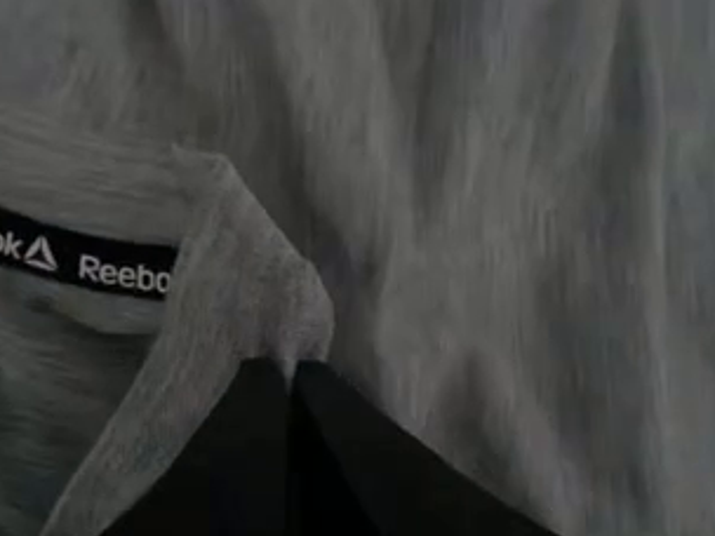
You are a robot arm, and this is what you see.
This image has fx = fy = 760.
> Which sits in front relative to the camera, the spot at <71, 271> or the spot at <356, 43>? Answer in a sentence.
The spot at <71, 271> is nearer the lens.
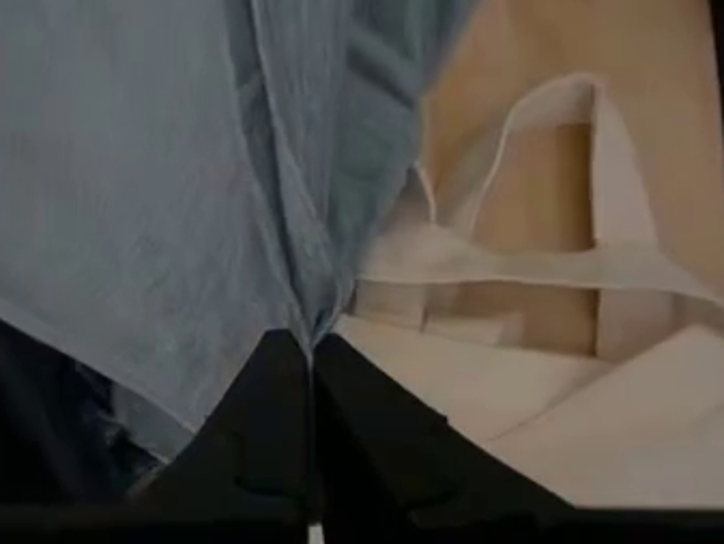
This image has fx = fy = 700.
> Which sits in front relative to the camera, the spot at <407, 360> or the spot at <76, 482>? Answer in a sentence.
The spot at <76, 482> is nearer the lens.
